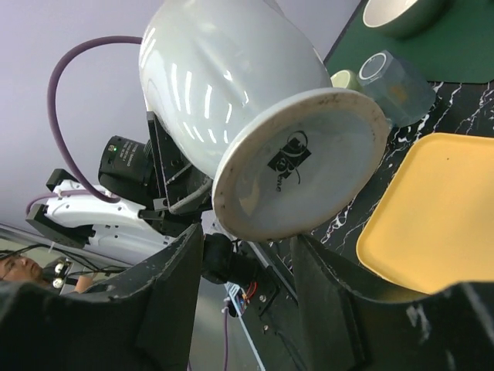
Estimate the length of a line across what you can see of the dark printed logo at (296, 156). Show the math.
True size: about 1.9 cm
Edge pixels: (277, 182), (307, 142)
Size in pixels = sqrt((307 - 277)^2 + (182 - 142)^2) = 50 px
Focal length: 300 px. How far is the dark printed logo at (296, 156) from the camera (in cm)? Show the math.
Distance = focal length * true size / size in pixels = 300 * 1.9 / 50 = 11.4 cm
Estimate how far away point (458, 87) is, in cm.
45.5
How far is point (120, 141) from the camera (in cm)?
32.2
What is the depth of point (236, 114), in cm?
10.3
